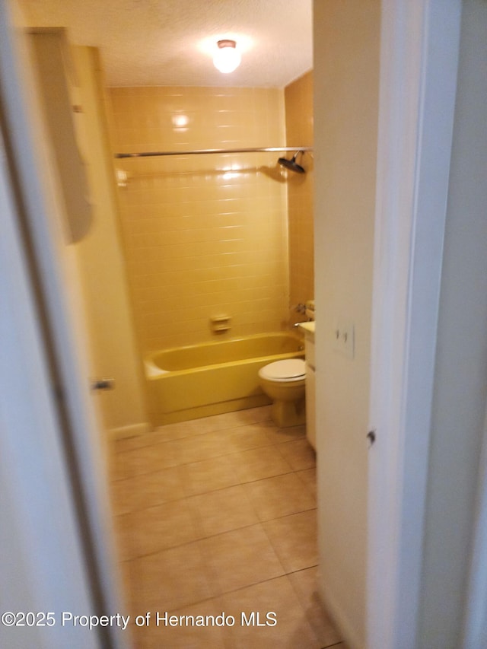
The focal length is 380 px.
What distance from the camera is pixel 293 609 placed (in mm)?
1557

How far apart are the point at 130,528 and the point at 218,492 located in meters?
0.51

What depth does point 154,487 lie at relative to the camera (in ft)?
7.64

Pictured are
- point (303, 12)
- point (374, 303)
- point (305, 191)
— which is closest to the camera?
point (374, 303)

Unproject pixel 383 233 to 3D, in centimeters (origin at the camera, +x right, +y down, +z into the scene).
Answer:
(32, -21, 88)

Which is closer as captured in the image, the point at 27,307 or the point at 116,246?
the point at 27,307

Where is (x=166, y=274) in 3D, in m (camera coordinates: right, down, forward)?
(-0.70, -0.46, 3.46)

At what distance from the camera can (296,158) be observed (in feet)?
10.7

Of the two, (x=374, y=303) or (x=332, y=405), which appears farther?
(x=332, y=405)

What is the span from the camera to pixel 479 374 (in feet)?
3.14

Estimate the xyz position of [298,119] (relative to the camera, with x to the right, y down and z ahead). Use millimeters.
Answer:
(461, -1715, 3180)

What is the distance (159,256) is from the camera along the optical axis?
342cm

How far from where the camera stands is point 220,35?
2242 mm

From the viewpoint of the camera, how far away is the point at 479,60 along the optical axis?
2.52ft

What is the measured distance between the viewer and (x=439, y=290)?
2.85ft

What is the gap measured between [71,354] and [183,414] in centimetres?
242

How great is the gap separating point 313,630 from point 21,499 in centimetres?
136

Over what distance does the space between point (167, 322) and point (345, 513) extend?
2.58m

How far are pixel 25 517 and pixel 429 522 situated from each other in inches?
39.0

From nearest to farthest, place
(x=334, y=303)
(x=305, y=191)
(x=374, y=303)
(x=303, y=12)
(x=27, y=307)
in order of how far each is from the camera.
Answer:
(x=27, y=307), (x=374, y=303), (x=334, y=303), (x=303, y=12), (x=305, y=191)

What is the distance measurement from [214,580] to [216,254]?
2578 millimetres

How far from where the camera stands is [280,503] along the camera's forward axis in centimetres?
214

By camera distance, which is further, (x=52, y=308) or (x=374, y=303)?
(x=374, y=303)
